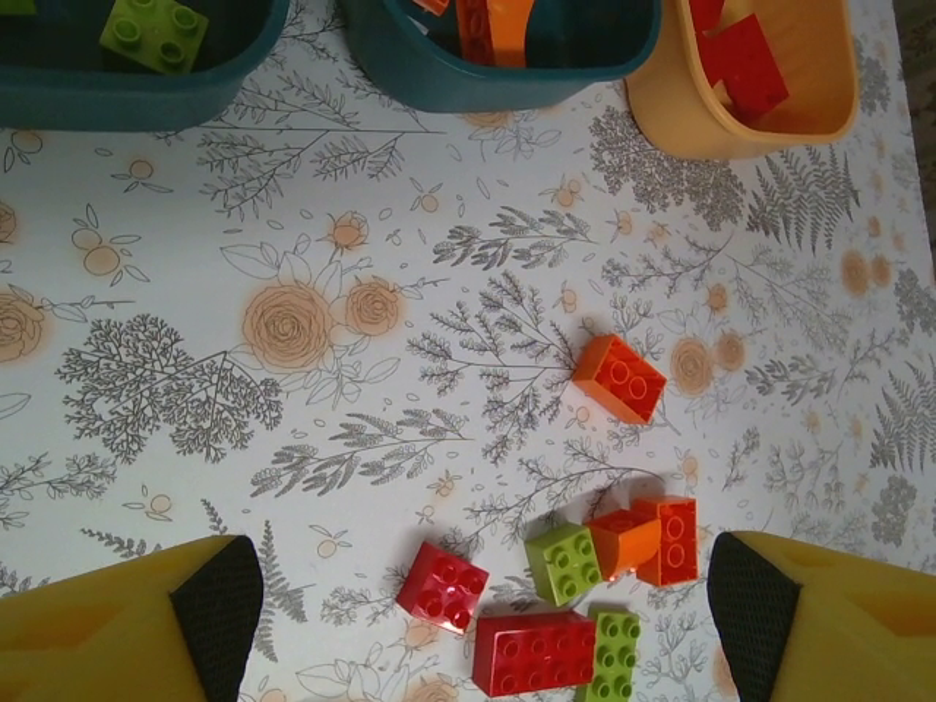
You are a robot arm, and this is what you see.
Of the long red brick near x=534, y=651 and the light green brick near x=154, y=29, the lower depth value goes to the light green brick.
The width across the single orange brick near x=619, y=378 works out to thirty-five millimetres.
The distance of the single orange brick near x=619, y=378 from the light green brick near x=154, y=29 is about two hundred seventy-four millimetres.
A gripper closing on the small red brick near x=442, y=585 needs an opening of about thirty-six millimetres.
